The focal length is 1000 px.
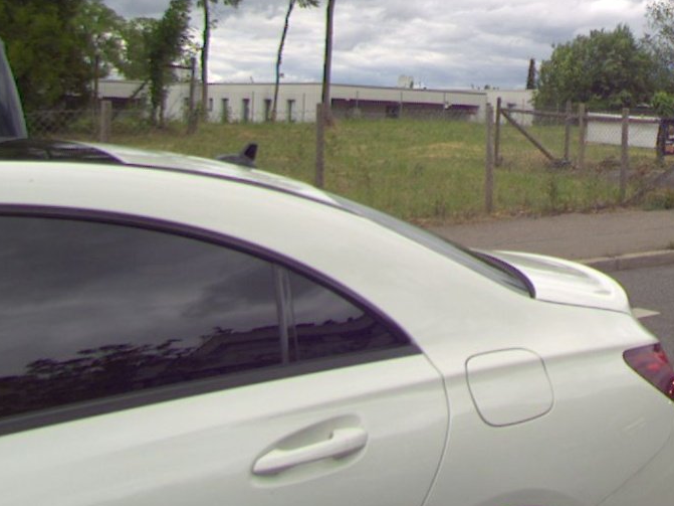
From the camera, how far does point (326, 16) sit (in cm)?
3302

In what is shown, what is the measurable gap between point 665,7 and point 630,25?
531 centimetres

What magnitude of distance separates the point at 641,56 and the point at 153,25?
109ft

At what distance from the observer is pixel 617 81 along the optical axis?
52.7 meters

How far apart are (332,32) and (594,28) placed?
25617 mm

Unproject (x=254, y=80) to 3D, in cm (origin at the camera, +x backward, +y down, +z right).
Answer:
(-6702, -1089, -526)

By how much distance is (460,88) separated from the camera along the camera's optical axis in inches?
3082

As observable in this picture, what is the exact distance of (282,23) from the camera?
40.7 metres

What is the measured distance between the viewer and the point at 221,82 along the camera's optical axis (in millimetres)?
70353

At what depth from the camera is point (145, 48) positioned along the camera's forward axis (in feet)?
93.1

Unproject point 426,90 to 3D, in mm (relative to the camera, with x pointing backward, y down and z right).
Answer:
(-63948, -10031, 5744)

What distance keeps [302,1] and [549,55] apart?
801 inches

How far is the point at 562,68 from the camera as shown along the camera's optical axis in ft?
173

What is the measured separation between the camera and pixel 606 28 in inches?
2107

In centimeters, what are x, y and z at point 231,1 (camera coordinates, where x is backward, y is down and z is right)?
(-4007, -954, -411)

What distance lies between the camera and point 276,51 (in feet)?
135
